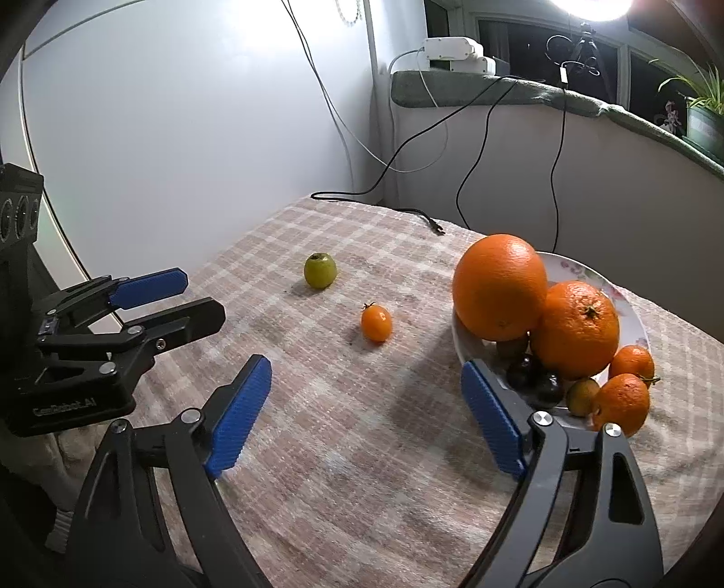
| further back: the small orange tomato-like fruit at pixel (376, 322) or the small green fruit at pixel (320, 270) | small green fruit |
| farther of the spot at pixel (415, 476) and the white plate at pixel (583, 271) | white plate at pixel (583, 271) |
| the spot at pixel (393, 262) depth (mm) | 292 |
